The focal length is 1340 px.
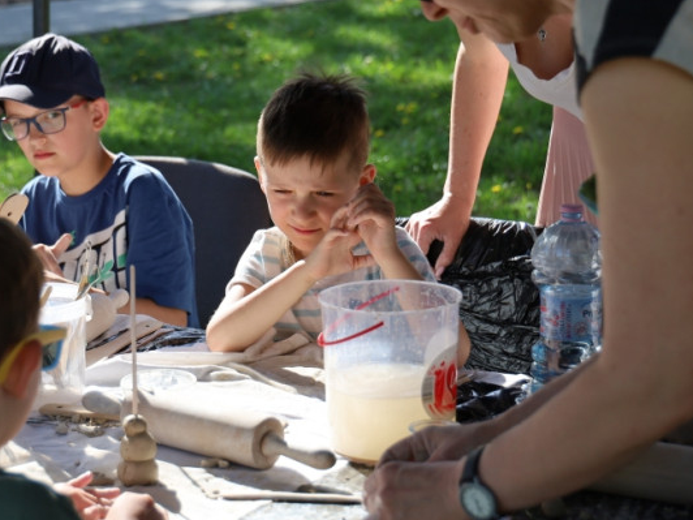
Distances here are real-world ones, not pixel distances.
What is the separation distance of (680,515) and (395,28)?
758 cm

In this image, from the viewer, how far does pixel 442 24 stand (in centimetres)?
903

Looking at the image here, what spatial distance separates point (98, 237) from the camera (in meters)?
3.07

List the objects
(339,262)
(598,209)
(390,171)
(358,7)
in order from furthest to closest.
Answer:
(358,7) → (390,171) → (339,262) → (598,209)

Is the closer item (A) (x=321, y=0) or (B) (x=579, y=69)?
(B) (x=579, y=69)

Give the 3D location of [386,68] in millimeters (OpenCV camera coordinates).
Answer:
(237, -1146, 7987)

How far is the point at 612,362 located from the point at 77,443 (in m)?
0.92

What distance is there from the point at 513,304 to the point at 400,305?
83 cm

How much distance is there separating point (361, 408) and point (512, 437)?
0.43 m

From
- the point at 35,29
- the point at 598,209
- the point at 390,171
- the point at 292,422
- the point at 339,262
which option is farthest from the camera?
the point at 390,171

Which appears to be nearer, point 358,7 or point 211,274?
point 211,274

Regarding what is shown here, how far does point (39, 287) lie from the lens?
1581 millimetres

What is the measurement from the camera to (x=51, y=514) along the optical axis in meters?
1.45

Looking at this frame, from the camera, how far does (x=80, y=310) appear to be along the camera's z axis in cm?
207

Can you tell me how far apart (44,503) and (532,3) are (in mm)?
791

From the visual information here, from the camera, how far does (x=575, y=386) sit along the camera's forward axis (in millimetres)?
1382

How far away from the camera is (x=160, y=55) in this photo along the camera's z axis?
27.9 ft

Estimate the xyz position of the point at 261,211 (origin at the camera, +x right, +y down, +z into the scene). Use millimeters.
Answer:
(-210, -118, 3268)

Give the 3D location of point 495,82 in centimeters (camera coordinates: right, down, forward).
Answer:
(33, -40, 301)

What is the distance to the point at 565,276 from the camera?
251 cm

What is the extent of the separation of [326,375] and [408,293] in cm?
20

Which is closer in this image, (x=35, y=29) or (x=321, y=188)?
(x=321, y=188)

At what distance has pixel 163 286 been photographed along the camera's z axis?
119 inches
